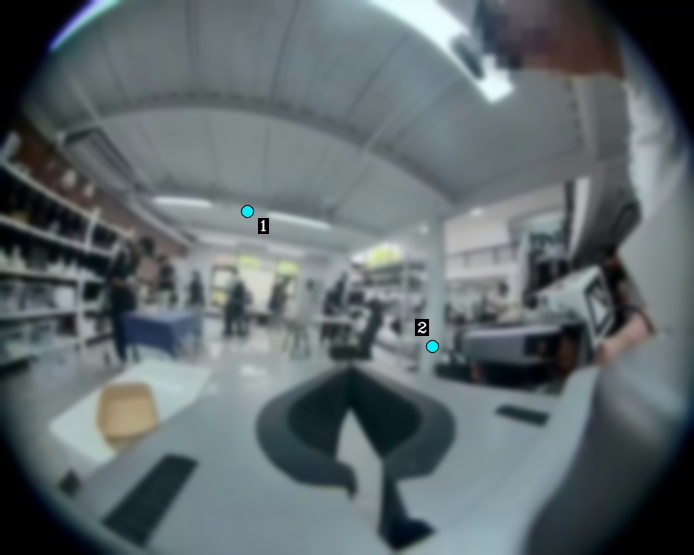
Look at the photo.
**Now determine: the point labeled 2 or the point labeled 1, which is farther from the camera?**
the point labeled 1

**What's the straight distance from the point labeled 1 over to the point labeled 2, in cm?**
447 cm

